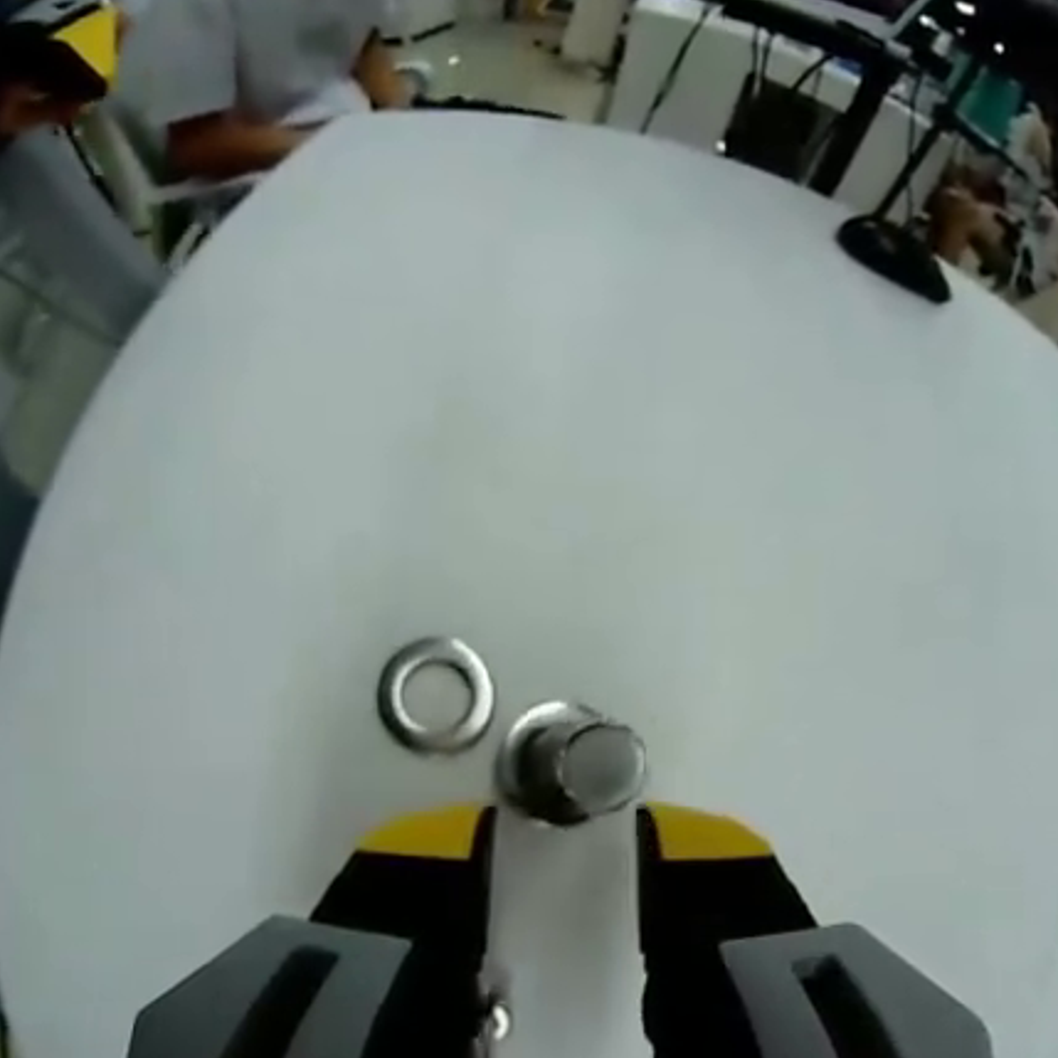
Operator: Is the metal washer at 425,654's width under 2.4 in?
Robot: yes
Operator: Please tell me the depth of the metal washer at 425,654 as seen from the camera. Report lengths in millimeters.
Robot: approximately 158 mm
